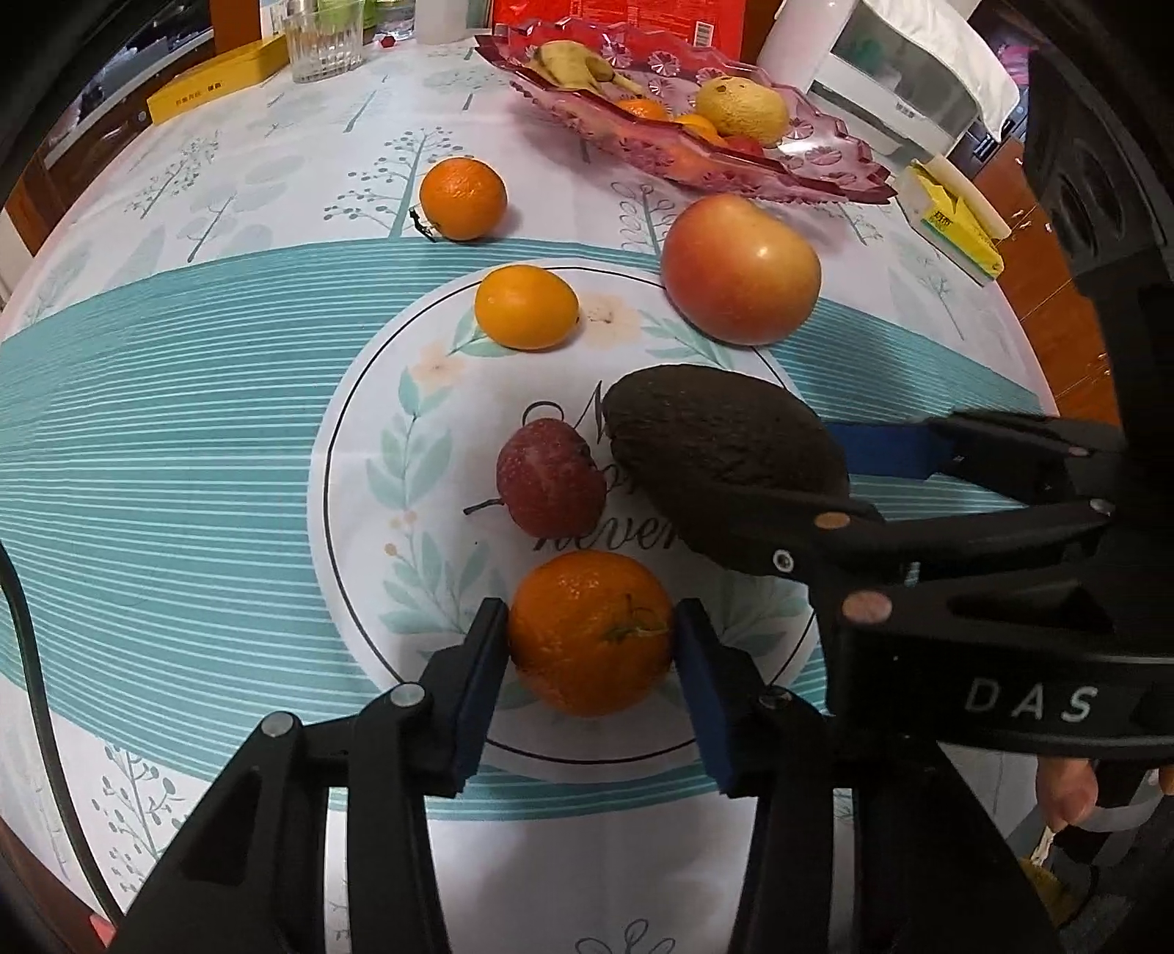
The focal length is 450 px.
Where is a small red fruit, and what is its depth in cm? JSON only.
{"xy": [552, 488], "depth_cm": 11.7}
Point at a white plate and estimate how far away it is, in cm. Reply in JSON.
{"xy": [417, 422], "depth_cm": 14.7}
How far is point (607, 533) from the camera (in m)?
0.148
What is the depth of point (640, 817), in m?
0.120
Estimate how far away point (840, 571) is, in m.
0.073
